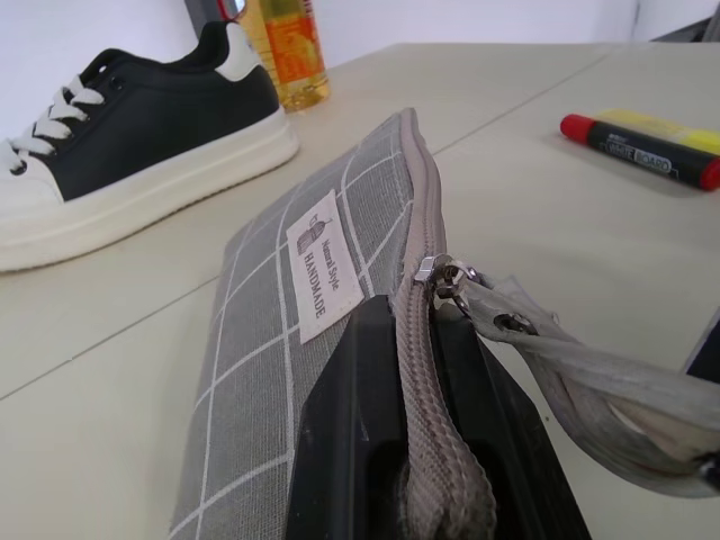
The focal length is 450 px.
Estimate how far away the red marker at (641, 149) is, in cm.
26.1
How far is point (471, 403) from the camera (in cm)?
6.4
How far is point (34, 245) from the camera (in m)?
0.28
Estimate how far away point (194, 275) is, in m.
0.26
